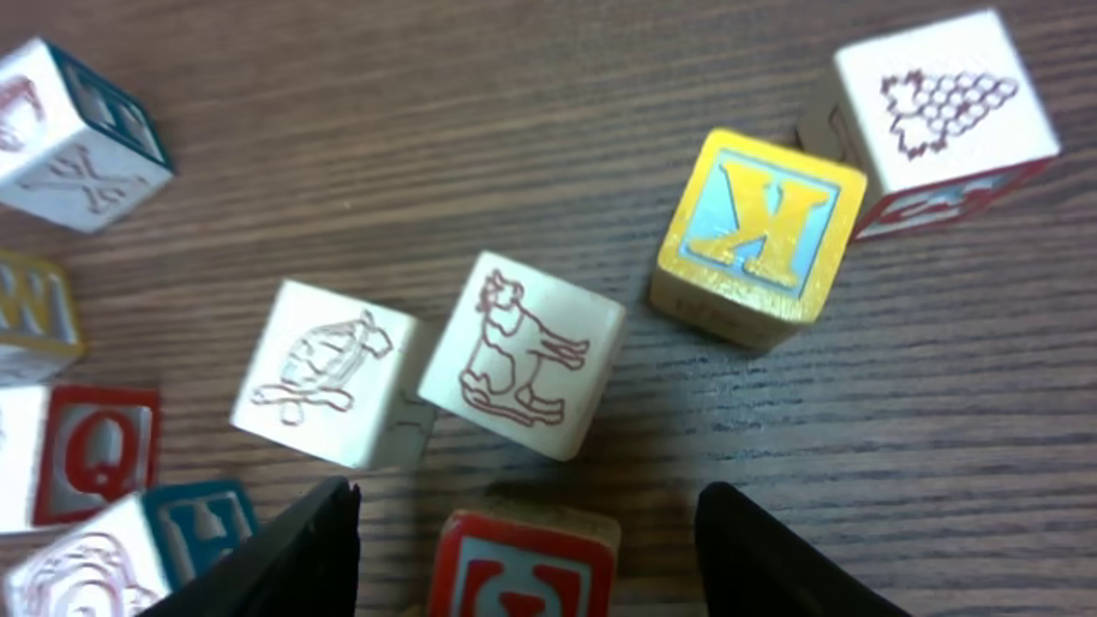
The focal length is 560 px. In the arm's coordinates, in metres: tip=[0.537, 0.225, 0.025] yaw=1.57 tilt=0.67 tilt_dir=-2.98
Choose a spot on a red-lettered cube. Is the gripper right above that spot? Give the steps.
Red-lettered cube: pixel (520, 575)
Going straight down, the gripper lands at: (542, 510)
Error right in the picture ≈ -0.003 m
Error up in the picture ≈ -0.010 m
Picture right, in the arm's axes = (cos(yaw), sin(yaw)) = (cos(1.57), sin(1.57)) = (0.001, 1.000)
Picture up, in the arm's axes = (-sin(yaw), cos(yaw)) = (-1.000, 0.001)
Move = error right × picture right + error up × picture up = -0.003 × (0.001, 1.000) + (-0.010) × (-1.000, 0.001) = (0.010, -0.003) m
New position = tip + move = (0.537, 0.225) + (0.010, -0.003) = (0.547, 0.222) m
Distance to move = √(0.010² + (-0.003)²) = 0.010 m
Lined up (within 0.02 m)? 0.010 < 0.02, so yes
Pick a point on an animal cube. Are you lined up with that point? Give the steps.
Animal cube: pixel (520, 357)
Going straight down, the gripper lands at: (542, 510)
Error right in the picture ≈ -0.004 m
Error up in the picture ≈ 0.026 m
Picture right, in the arm's axes = (cos(yaw), sin(yaw)) = (cos(1.57), sin(1.57)) = (0.001, 1.000)
Picture up, in the arm's axes = (-sin(yaw), cos(yaw)) = (-1.000, 0.001)
Move = error right × picture right + error up × picture up = -0.004 × (0.001, 1.000) + 0.026 × (-1.000, 0.001) = (-0.026, -0.004) m
New position = tip + move = (0.537, 0.225) + (-0.026, -0.004) = (0.511, 0.221) m
Distance to move = √((-0.026)² + (-0.004)²) = 0.026 m
Lined up (within 0.02 m)? 0.026 ≥ 0.02, so no
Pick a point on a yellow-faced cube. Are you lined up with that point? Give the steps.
Yellow-faced cube: pixel (760, 227)
Going straight down, the gripper lands at: (542, 510)
Error right in the picture ≈ 0.039 m
Error up in the picture ≈ 0.049 m
Picture right, in the arm's axes = (cos(yaw), sin(yaw)) = (cos(1.57), sin(1.57)) = (0.001, 1.000)
Picture up, in the arm's axes = (-sin(yaw), cos(yaw)) = (-1.000, 0.001)
Move = error right × picture right + error up × picture up = 0.039 × (0.001, 1.000) + 0.049 × (-1.000, 0.001) = (-0.049, 0.039) m
New position = tip + move = (0.537, 0.225) + (-0.049, 0.039) = (0.488, 0.264) m
Distance to move = √((-0.049)² + 0.039²) = 0.063 m
Lined up (within 0.02 m)? 0.063 ≥ 0.02, so no
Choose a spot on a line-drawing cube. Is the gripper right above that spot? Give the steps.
Line-drawing cube: pixel (326, 372)
Going straight down, the gripper lands at: (542, 510)
Error right in the picture ≈ -0.041 m
Error up in the picture ≈ 0.024 m
Picture right, in the arm's axes = (cos(yaw), sin(yaw)) = (cos(1.57), sin(1.57)) = (0.001, 1.000)
Picture up, in the arm's axes = (-sin(yaw), cos(yaw)) = (-1.000, 0.001)
Move = error right × picture right + error up × picture up = -0.041 × (0.001, 1.000) + 0.024 × (-1.000, 0.001) = (-0.024, -0.041) m
New position = tip + move = (0.537, 0.225) + (-0.024, -0.041) = (0.513, 0.184) m
Distance to move = √((-0.024)² + (-0.041)²) = 0.048 m
Lined up (within 0.02 m)? 0.048 ≥ 0.02, so no
